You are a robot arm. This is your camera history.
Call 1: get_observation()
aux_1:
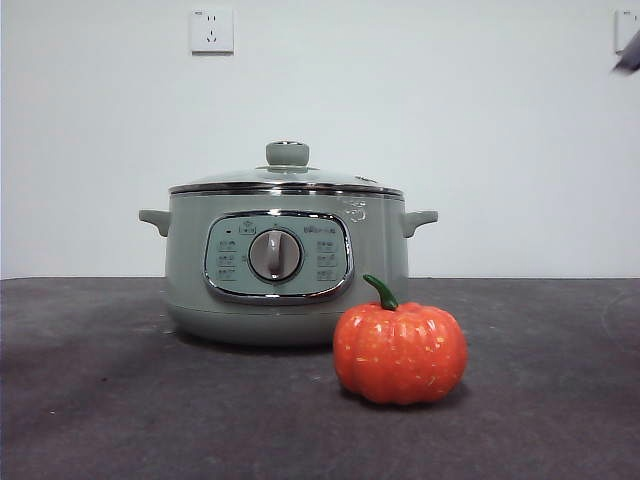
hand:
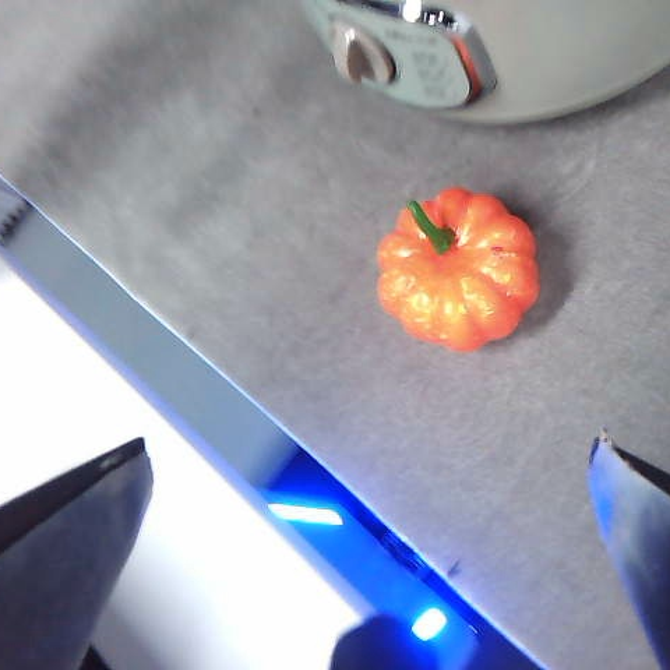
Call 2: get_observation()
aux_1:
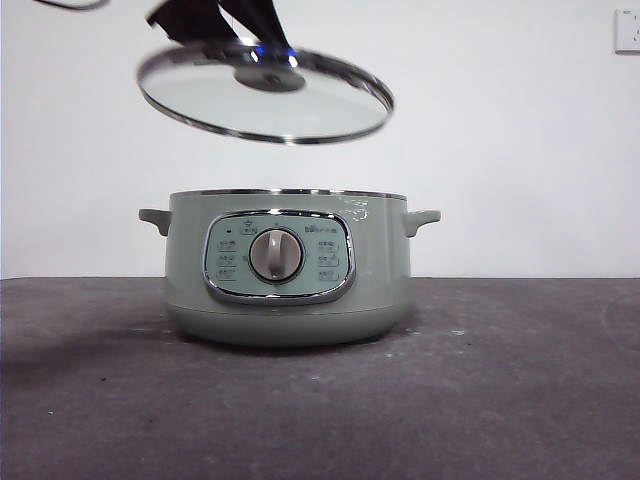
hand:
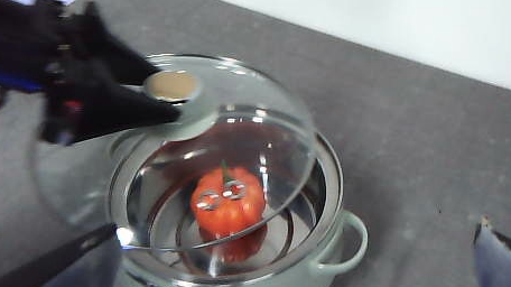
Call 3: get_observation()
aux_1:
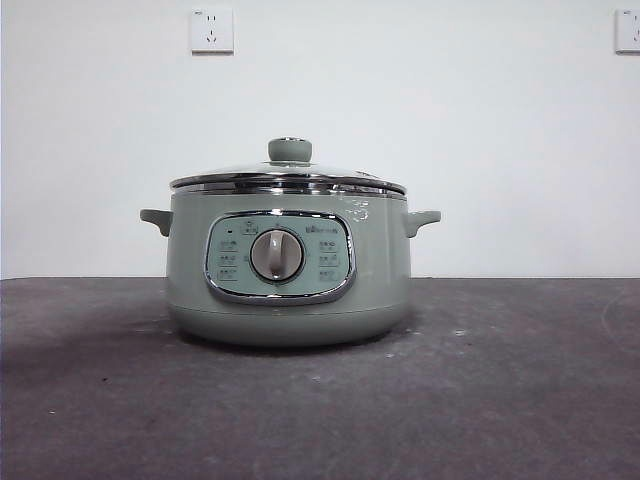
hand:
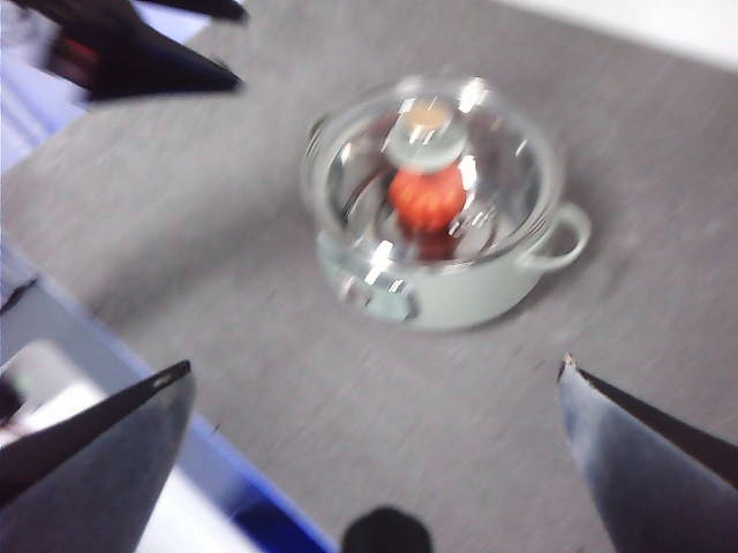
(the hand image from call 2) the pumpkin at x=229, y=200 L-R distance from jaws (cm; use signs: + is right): -7.3
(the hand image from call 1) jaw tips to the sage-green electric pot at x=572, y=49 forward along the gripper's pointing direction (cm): 18.6
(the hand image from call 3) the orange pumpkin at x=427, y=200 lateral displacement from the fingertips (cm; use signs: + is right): +4.9
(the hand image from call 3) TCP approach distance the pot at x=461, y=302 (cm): 31.5
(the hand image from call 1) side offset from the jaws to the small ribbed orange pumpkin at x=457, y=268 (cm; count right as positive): +4.1
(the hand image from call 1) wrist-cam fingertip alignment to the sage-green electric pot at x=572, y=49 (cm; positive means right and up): (+8.8, +8.8)
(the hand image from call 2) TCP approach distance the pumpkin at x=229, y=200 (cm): 35.6
